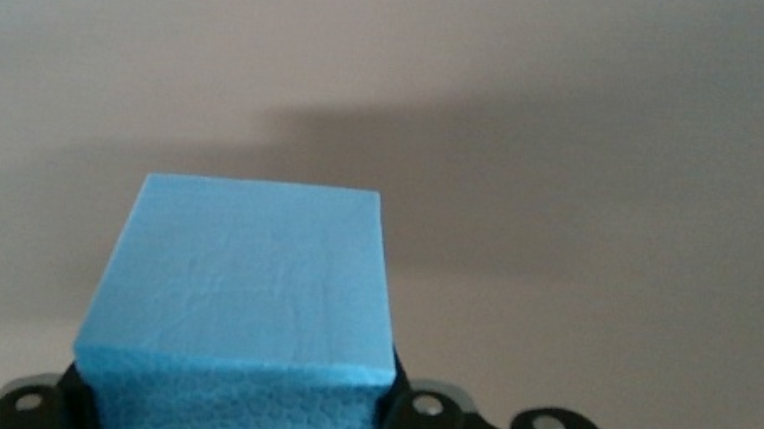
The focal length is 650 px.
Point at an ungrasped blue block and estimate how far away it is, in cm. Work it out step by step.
Position in the image: (234, 344)
Endpoints: (74, 347), (391, 347)
Size in the image = 391 − 74 = 317 px
Physical size ≈ 5.9 cm
Distance from the camera = focal length × physical size ÷ size in the image = 650 × 5.9 ÷ 317 = 12.1 cm
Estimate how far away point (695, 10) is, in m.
0.20
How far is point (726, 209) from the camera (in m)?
0.22
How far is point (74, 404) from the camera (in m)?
0.12
